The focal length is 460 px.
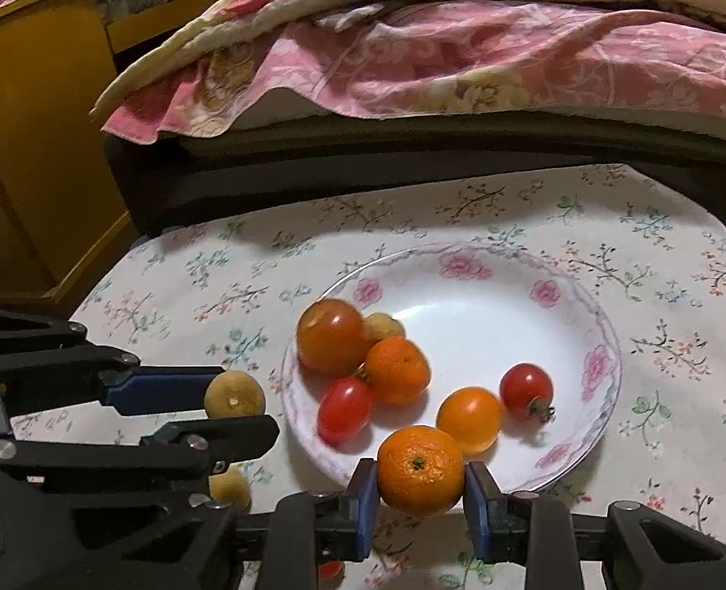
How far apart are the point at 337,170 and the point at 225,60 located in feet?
0.53

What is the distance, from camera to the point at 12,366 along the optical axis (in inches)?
4.62

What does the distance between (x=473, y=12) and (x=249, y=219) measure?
0.909ft

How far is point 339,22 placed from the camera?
34.0 centimetres

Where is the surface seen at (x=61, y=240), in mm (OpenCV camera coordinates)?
(-559, -120, 737)

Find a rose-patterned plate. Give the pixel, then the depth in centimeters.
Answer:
[594,360], 23.0 centimeters

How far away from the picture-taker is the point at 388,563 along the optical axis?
0.20 m

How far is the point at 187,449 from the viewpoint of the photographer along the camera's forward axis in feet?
0.42

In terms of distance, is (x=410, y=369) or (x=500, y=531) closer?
(x=500, y=531)

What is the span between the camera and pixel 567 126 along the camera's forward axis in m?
0.36

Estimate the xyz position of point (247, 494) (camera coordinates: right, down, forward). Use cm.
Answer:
(-6.4, 10.3, 22.9)

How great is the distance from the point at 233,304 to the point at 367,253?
11.3cm

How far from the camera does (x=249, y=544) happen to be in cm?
8.3

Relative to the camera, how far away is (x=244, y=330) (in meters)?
0.33

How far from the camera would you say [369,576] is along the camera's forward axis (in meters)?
0.19

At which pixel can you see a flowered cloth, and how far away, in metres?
(695, 303), 0.263 metres

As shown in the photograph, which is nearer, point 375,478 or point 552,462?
point 375,478

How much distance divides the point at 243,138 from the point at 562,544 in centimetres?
45.1

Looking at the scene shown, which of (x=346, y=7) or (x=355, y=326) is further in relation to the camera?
(x=346, y=7)
